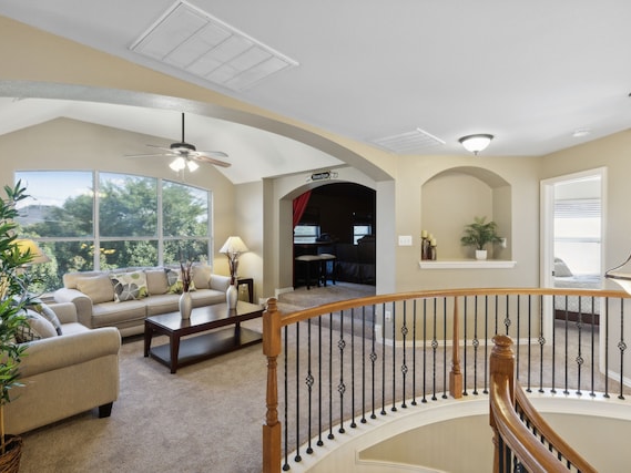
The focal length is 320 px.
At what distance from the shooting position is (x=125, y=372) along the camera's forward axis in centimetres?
328

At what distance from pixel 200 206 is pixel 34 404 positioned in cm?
428

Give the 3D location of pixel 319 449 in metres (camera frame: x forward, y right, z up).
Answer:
(2.12, 0.03, -1.42)

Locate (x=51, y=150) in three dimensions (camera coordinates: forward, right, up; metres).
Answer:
(4.66, -3.71, 1.22)

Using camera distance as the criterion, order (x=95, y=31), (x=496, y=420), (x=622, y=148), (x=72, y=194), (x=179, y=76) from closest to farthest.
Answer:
(x=496, y=420)
(x=95, y=31)
(x=179, y=76)
(x=622, y=148)
(x=72, y=194)

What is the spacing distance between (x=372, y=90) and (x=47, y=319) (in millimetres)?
3400

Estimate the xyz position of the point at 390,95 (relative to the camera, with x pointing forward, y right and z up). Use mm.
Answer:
(2274, 551, 1022)

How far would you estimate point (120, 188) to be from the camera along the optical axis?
5.28 metres

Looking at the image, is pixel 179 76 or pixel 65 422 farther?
pixel 65 422

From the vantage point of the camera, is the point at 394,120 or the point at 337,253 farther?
the point at 337,253

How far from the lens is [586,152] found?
330cm

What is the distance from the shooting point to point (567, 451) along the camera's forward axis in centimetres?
111

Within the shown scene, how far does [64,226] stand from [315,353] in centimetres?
409

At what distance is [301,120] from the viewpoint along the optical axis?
2.76 metres

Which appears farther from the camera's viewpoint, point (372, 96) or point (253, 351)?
point (253, 351)

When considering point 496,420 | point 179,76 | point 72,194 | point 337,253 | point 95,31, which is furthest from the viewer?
point 337,253

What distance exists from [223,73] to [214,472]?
2.41 metres

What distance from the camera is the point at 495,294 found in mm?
2819

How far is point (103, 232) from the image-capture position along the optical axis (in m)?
5.11

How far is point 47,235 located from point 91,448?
12.0ft

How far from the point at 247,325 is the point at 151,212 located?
8.77 feet

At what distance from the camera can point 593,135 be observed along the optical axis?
306 cm

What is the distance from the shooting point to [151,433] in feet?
7.55
